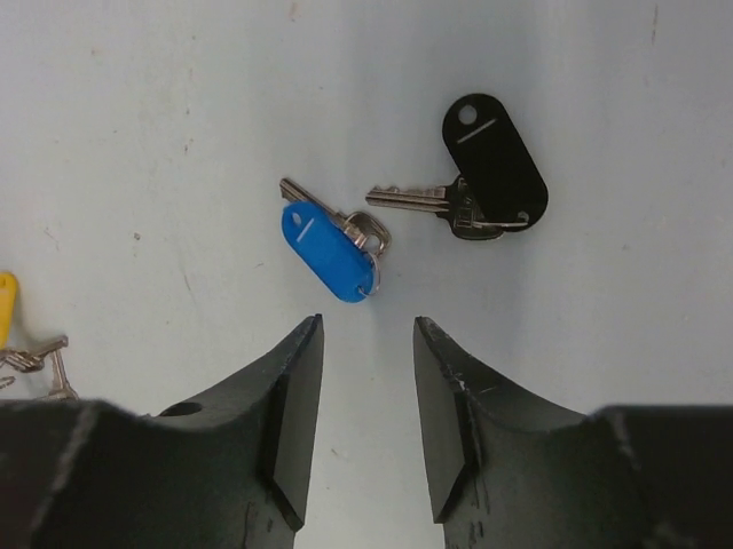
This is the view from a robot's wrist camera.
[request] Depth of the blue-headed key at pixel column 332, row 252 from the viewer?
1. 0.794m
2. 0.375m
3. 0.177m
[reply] 3
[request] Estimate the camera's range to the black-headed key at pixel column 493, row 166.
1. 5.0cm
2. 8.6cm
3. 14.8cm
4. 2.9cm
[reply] 3
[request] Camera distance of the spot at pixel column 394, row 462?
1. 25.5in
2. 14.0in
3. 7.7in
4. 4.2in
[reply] 3
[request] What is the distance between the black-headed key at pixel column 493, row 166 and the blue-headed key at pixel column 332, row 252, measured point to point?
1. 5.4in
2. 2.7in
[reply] 2
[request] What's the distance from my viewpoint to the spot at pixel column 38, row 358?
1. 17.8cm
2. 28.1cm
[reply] 2
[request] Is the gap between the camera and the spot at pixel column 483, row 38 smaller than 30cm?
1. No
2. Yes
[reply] 2
